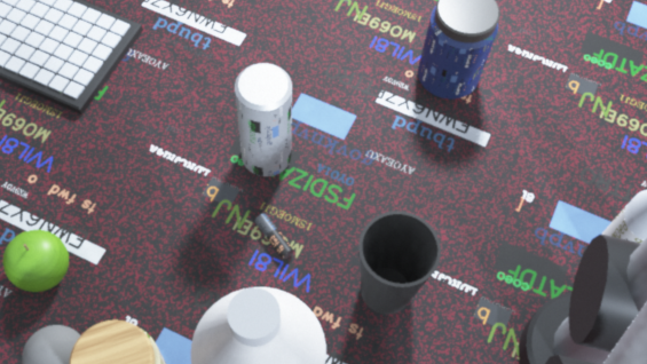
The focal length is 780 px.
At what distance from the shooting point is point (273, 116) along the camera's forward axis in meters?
0.72

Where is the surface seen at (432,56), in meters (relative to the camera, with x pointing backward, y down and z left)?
(-0.832, -0.133, -0.115)

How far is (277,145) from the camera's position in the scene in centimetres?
77.2

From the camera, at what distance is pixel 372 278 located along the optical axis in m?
0.67

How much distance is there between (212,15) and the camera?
924 mm

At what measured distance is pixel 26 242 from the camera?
0.72 m

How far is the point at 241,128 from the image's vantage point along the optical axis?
2.498 feet

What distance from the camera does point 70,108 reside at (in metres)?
0.85

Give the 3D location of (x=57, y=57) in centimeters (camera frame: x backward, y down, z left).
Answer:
(-86.9, -13.8, 29.7)

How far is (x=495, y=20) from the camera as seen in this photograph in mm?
790

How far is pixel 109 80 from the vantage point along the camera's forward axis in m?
0.87

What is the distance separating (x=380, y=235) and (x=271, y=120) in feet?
0.48

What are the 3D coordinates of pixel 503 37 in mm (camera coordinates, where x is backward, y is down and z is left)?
(-926, -171, -212)
